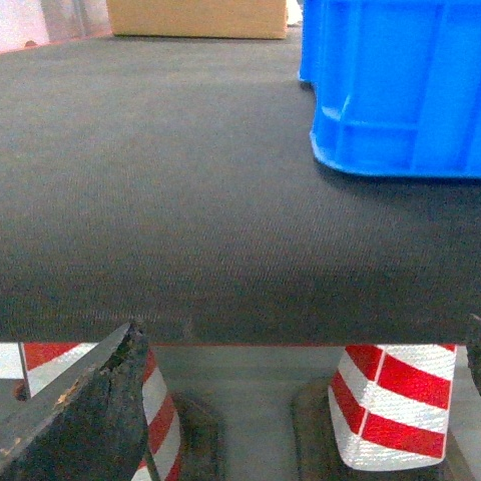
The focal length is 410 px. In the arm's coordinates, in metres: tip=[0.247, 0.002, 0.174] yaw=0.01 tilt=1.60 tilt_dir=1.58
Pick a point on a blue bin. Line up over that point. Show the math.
Blue bin: at (461, 87)
Where the gripper would land: (309, 412)
Offset right in the picture ≈ 0.093 m
Offset up in the picture ≈ 0.155 m
Picture right, in the arm's axes = (cos(yaw), sin(yaw)) = (cos(0.01), sin(0.01)) = (1.000, 0.010)
Picture up, in the arm's axes = (-sin(yaw), cos(yaw)) = (-0.010, 1.000)
Move = offset right × picture right + offset up × picture up = 0.093 × (1.000, 0.010) + 0.155 × (-0.010, 1.000) = (0.091, 0.156) m
Target = tip + move = (0.247, 0.002) + (0.091, 0.156) = (0.338, 0.158) m
Distance to move = √(0.091² + 0.156²) = 0.181 m
Already lined up (within 0.02 m)? 0.181 ≥ 0.02, so no
